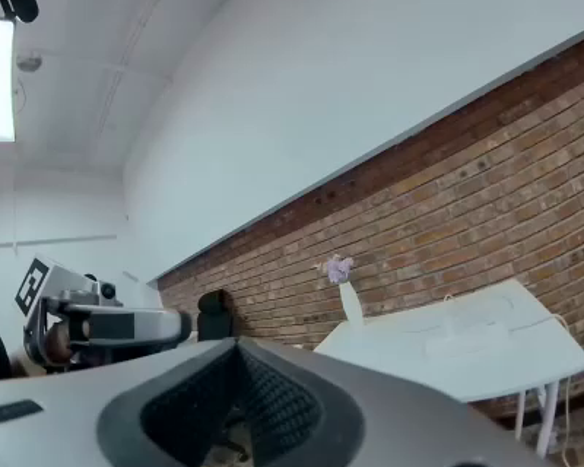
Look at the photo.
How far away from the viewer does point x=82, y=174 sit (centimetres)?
Roughly 209.0 cm from the viewpoint.
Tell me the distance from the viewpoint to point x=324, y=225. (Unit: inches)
Roughly 46.6 in.
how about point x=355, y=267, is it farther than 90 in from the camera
no
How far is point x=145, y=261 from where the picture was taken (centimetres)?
I'd estimate 218.6 cm.
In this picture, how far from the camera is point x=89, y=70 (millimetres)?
Estimated at 1141 mm.
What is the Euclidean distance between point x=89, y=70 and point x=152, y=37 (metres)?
It comes to 0.674 m.
